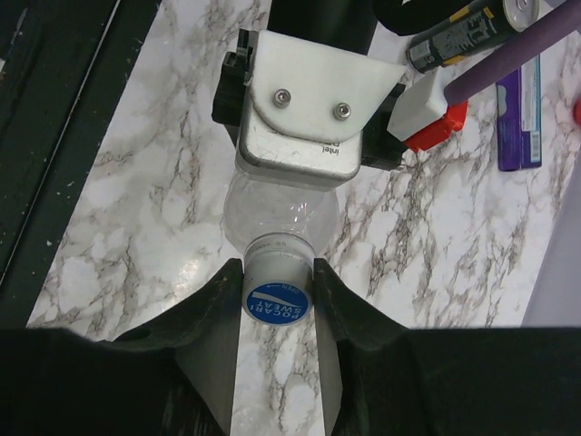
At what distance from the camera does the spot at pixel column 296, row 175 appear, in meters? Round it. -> I'd say 0.12 meters.
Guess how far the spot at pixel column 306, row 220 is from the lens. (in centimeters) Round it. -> The depth is 17 centimeters.
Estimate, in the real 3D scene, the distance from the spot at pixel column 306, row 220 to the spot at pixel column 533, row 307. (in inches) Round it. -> Looks like 25 inches.
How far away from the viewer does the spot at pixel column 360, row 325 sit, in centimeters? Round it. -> That's 8 centimeters.
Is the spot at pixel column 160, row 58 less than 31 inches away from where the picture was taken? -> Yep
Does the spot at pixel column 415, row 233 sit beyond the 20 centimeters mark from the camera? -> Yep
